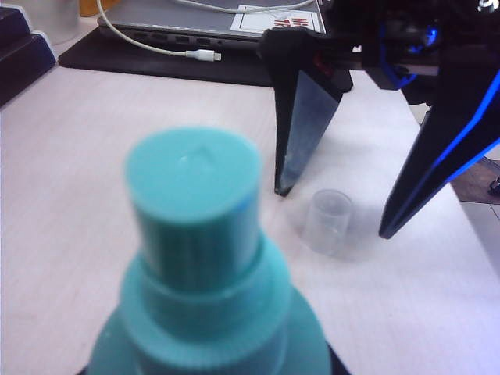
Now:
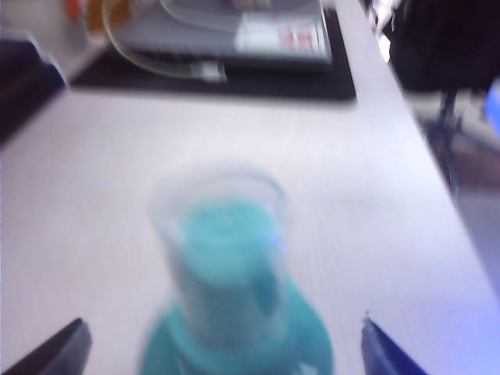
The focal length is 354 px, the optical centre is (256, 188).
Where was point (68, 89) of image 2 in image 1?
[59, 64]
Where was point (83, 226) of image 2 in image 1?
[76, 192]
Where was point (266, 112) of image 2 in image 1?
[261, 90]
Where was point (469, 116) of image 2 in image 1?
hidden
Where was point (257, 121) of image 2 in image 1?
[252, 98]
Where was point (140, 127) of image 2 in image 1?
[133, 101]
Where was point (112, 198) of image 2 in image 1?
[105, 165]
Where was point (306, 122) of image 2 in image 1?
hidden
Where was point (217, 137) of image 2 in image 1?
[212, 111]
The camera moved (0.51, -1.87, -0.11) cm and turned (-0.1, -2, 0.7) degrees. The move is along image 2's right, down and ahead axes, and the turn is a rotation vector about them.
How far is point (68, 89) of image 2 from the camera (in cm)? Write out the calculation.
In image 1: (59, 64)
Lens distortion: small
With the camera's turn undone = (59, 64) rotated by (0.1, 2, -0.7) degrees = (73, 68)
Parallax in y = 68 - 89 = -21 px
Pixels from centre = 68 - 188 = -120 px
Depth = (focal length * move down - pixels from centre * move ahead) / parallax = (354 * (-1.87) - (-120) * (-0.11)) / (-21) = (-661.98 - 13.2) / (-21) = -675.18 / (-21) = 32.2 cm
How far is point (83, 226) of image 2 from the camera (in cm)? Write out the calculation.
In image 1: (76, 192)
Lens distortion: small
With the camera's turn undone = (76, 192) rotated by (0.1, 2, -0.7) degrees = (91, 193)
Parallax in y = 193 - 226 = -33 px
Pixels from centre = 193 - 188 = 5 px
Depth = (focal length * move down - pixels from centre * move ahead) / parallax = (354 * (-1.87) - 5 * (-0.11)) / (-33) = (-661.98 - (-0.55)) / (-33) = -661.43 / (-33) = 20.0 cm
